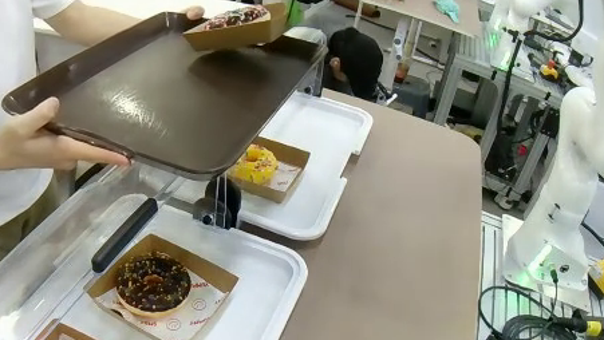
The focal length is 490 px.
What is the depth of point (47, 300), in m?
0.369
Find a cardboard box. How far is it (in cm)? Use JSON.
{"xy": [260, 31], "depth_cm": 58.2}
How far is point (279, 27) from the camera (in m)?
0.585
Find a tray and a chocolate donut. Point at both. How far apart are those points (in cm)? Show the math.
Tray: pixel (141, 95), depth ~ 54.4 cm
Chocolate donut: pixel (153, 283), depth ~ 58.2 cm
Gap in the image plane ~ 22.2 cm
Depth gap = 58.2 - 54.4 = 3.8 cm
Distance = sqrt(gap in the image plane**2 + depth gap**2) = sqrt(22.2**2 + 3.8**2) = 22.5 cm
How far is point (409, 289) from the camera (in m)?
0.666
